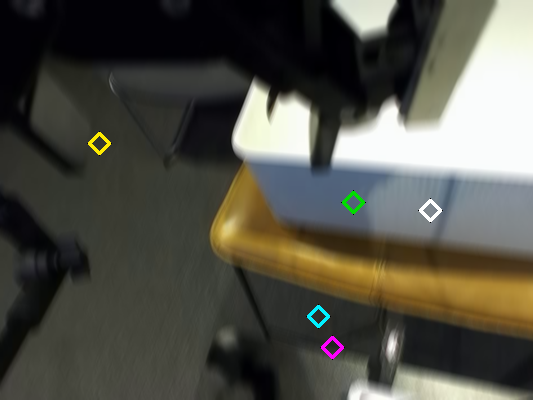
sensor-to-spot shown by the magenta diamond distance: 122.6 centimeters
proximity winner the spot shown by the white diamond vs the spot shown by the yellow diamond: The spot shown by the white diamond
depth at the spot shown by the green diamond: 42.9 centimeters
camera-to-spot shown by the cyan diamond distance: 128.1 centimeters
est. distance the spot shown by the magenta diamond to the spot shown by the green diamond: 91.7 centimeters
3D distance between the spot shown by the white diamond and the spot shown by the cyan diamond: 94.8 centimeters
